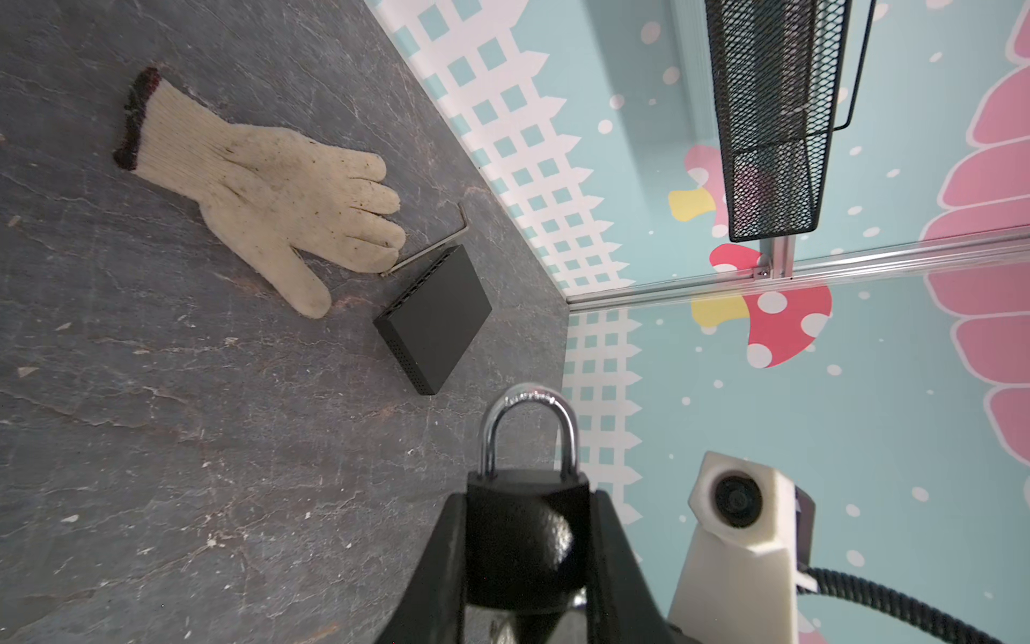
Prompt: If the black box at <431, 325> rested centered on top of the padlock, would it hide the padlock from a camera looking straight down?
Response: yes

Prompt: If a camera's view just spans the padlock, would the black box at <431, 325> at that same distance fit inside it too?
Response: no

